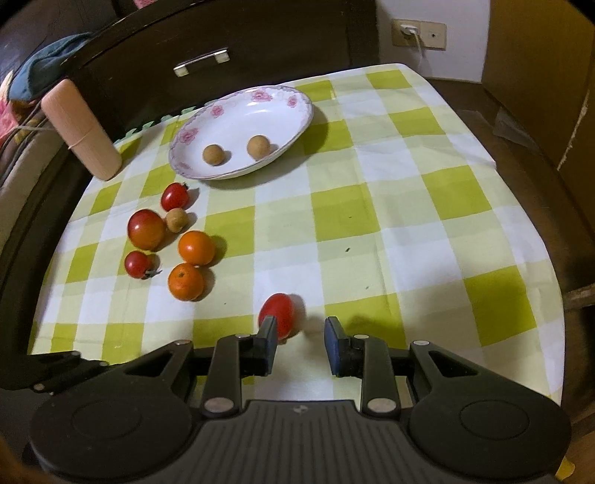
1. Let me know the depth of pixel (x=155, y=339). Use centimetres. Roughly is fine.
22 cm
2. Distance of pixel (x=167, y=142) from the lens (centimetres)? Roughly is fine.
37 cm
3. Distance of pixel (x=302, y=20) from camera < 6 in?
No
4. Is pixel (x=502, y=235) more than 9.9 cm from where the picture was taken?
Yes
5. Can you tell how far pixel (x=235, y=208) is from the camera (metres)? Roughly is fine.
0.28 m
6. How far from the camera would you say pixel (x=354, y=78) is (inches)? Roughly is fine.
14 in
